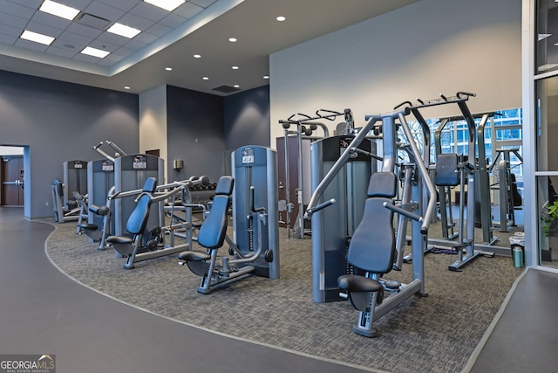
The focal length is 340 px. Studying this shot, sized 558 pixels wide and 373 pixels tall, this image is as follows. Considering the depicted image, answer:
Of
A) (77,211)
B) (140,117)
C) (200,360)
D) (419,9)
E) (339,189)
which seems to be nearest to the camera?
(200,360)

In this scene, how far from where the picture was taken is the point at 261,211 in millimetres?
3855

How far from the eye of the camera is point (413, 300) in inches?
117

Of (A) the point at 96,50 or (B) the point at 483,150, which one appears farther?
(A) the point at 96,50

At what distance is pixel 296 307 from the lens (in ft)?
9.45

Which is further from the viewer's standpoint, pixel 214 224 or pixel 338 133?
pixel 338 133

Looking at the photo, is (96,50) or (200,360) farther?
(96,50)

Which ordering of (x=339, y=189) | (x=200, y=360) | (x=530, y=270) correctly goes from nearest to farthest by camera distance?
(x=200, y=360) < (x=339, y=189) < (x=530, y=270)

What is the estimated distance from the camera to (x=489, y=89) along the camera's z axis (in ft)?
16.9

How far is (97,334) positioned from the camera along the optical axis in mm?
2400

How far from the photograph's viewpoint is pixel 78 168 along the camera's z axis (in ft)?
31.8

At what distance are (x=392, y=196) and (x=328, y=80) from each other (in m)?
5.14

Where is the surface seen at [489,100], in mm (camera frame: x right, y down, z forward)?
(3179, -1303, 5152)

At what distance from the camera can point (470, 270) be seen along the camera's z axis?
3.91m

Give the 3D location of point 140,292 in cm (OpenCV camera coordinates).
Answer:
(-135, 103, 333)

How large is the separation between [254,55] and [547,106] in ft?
19.8

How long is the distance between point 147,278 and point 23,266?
183 centimetres

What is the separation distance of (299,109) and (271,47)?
157cm

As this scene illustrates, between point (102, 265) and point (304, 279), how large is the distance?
8.61 ft

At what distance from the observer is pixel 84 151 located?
10.5 meters

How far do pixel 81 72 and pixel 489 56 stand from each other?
960 centimetres

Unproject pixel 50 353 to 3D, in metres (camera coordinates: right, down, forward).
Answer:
(-1.44, 1.05, 2.15)

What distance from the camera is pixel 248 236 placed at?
402cm
